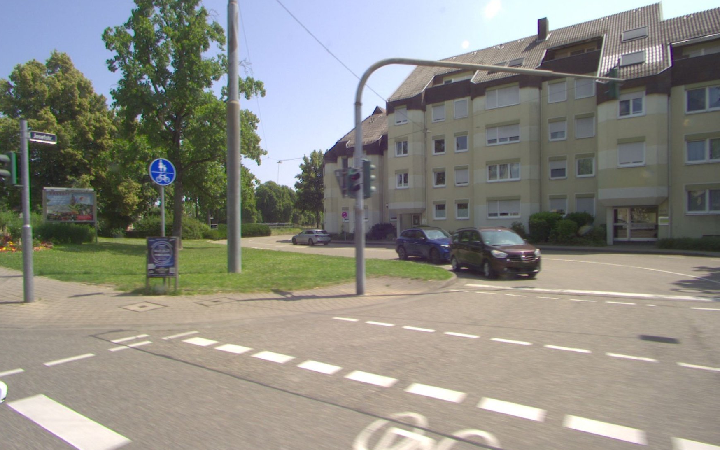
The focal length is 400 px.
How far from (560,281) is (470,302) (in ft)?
16.5

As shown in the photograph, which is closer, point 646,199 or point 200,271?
point 200,271

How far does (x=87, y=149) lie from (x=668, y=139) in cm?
4399

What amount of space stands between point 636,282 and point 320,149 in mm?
63505

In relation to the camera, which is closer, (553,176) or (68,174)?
(553,176)

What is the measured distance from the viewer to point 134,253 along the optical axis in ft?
68.3

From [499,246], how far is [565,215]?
19.1m

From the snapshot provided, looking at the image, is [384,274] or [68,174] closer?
[384,274]

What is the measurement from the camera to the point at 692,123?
73.2 feet

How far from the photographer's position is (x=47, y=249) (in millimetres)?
18699

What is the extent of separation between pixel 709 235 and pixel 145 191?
46.5m

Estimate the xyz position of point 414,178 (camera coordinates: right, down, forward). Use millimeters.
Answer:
(4738, -3814, 34892)

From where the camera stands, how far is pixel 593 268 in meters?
15.4

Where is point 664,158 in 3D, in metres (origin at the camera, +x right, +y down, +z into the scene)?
(16.93, -3.54, 22.28)

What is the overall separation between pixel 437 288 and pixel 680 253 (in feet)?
50.5

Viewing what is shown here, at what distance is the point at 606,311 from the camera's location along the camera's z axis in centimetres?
776

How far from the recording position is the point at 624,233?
29.1 m

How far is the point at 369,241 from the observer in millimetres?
38759

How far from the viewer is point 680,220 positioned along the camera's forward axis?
74.4ft

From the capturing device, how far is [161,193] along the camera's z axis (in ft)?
144

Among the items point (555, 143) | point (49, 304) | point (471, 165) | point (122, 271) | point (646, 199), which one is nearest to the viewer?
point (49, 304)

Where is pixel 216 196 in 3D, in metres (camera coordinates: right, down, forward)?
(-10.18, -1.96, 28.90)

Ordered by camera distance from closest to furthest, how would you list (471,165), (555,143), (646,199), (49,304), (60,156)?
(49,304) < (646,199) < (555,143) < (471,165) < (60,156)
